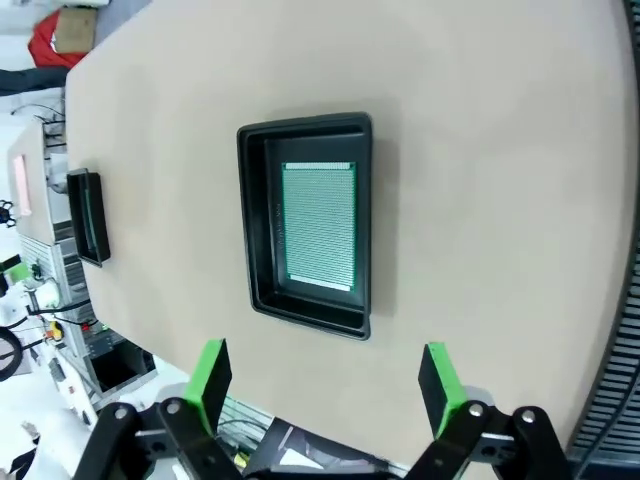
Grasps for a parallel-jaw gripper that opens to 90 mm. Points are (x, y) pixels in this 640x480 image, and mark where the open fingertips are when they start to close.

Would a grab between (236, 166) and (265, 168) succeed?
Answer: No

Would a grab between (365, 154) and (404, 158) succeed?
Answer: No

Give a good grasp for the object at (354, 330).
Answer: [[356, 226], [390, 230]]

